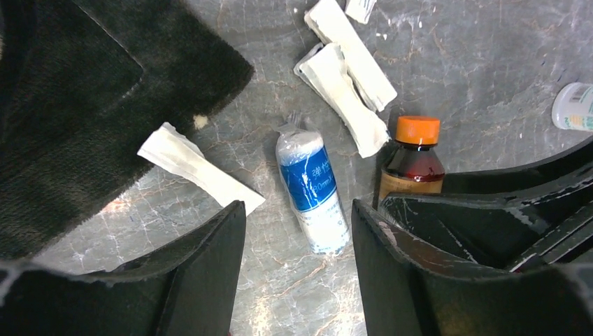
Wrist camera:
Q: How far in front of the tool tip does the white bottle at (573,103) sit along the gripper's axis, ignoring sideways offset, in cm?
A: 14.5 cm
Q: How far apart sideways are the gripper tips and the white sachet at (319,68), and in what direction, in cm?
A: 1.4 cm to the right
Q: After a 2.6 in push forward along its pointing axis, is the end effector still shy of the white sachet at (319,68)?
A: Yes
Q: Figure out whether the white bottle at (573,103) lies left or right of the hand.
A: Right
